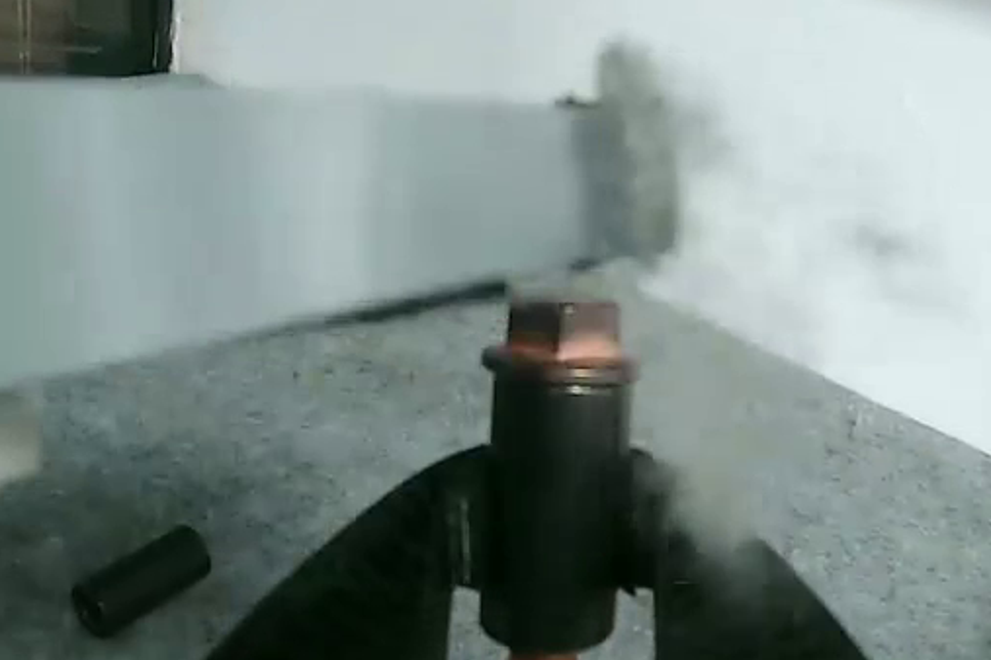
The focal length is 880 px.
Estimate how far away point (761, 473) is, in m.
0.386
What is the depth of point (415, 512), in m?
0.100
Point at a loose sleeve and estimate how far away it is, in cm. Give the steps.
Position in the image: (141, 577)
Endpoints: (125, 554), (157, 605)
Span in pixels = sqrt((157 - 125)^2 + (605 - 554)^2) = 60 px
True span: about 1.7 cm
Depth = focal length * true span / span in pixels = 880 * 1.7 / 60 = 24.9 cm
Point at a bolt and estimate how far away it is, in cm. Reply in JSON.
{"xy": [565, 332], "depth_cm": 10.5}
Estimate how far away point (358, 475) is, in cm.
32.6
